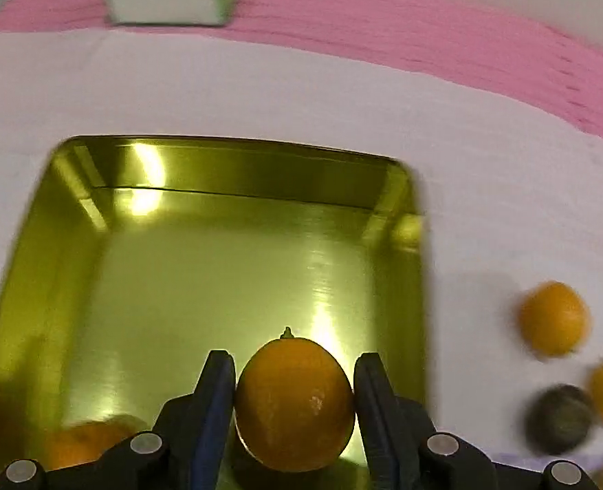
Along the camera's viewing axis, the point at (518, 31) is 33.0 centimeters out.
Along the camera's viewing axis, the point at (494, 66) is 30.2 centimeters out.
Along the camera's viewing axis, the point at (388, 364) is 19.5 centimeters out.
Along the camera's viewing axis, the point at (552, 235) is 23.8 centimeters out.
